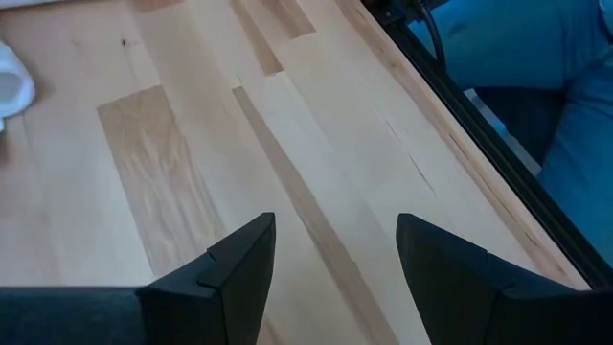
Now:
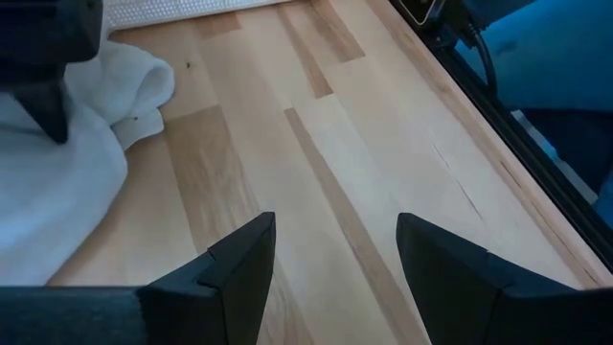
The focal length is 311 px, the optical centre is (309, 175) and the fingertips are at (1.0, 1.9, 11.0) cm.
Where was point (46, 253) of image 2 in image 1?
out of view
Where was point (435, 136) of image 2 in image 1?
[387, 112]
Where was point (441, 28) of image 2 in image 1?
[390, 3]
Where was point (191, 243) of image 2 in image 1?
[135, 232]
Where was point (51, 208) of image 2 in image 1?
out of view
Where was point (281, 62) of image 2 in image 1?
[227, 38]
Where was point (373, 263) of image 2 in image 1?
[331, 246]
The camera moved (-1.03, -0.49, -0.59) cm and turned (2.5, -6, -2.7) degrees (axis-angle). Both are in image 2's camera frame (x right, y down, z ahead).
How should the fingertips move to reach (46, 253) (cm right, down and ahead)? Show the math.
Same point in image 1: out of view, so can't triangulate
Estimated depth: about 17.8 cm
Right of the camera: about -15.3 cm
Down from the camera: about 4.5 cm
From the fingertips = (right, down, depth) - fingertips = (-15.3, 4.5, 17.8) - (1.0, 1.9, 11.0) = (-16.3, 2.6, 6.8) cm
Between the fingers? no
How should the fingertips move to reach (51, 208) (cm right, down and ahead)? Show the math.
Same point in image 1: out of view, so can't triangulate
Estimated depth: about 17.8 cm
Right of the camera: about -15.0 cm
Down from the camera: about 1.9 cm
From the fingertips = (right, down, depth) - fingertips = (-15.0, 1.9, 17.8) - (1.0, 1.9, 11.0) = (-16.0, 0.0, 6.8) cm
Between the fingers? no
